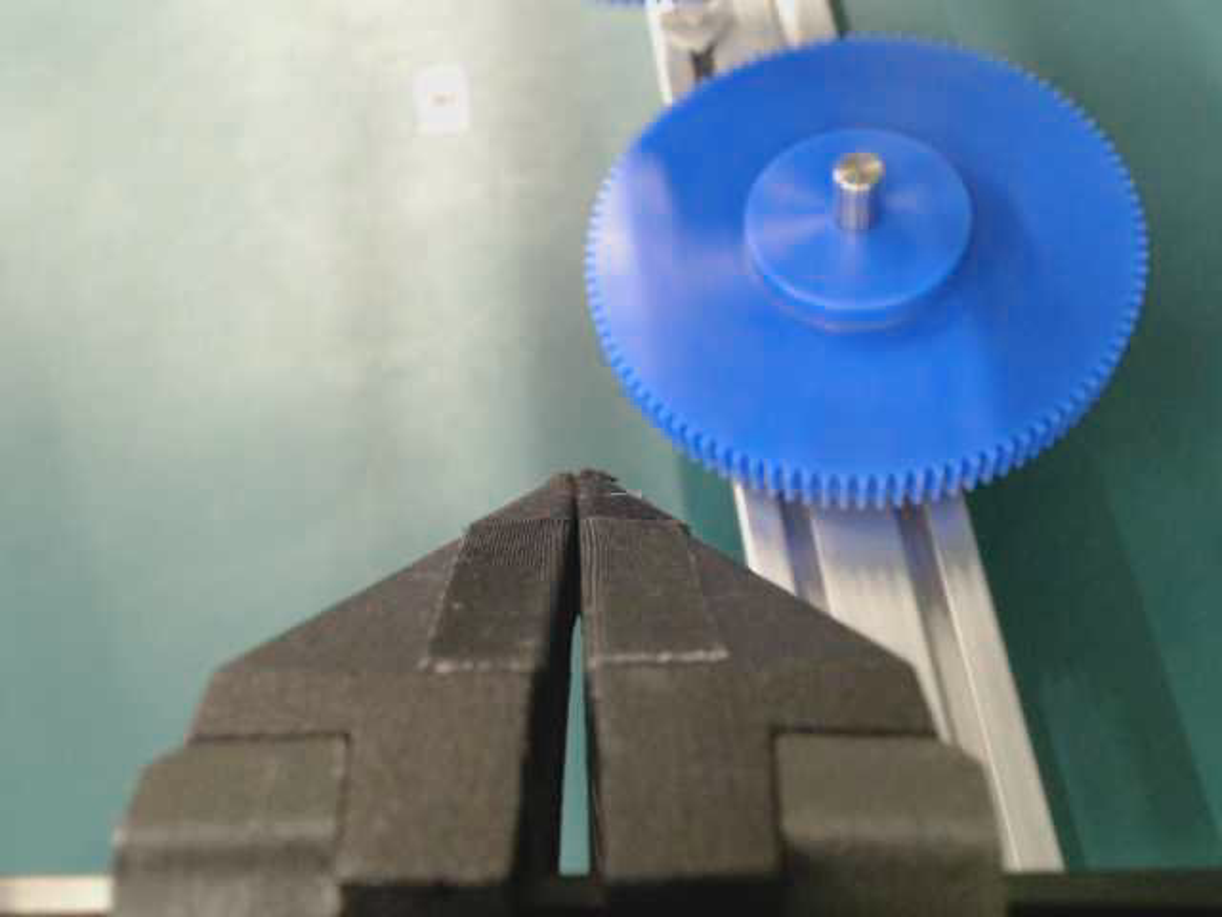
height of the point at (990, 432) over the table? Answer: 0.053m
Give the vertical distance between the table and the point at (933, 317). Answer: 0.054m
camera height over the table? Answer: 0.339m
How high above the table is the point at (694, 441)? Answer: 0.050m
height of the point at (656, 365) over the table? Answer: 0.053m
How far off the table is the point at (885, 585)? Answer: 0.027m
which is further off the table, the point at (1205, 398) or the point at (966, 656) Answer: the point at (966, 656)
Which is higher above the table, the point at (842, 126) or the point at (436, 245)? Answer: the point at (842, 126)
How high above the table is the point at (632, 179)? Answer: 0.055m
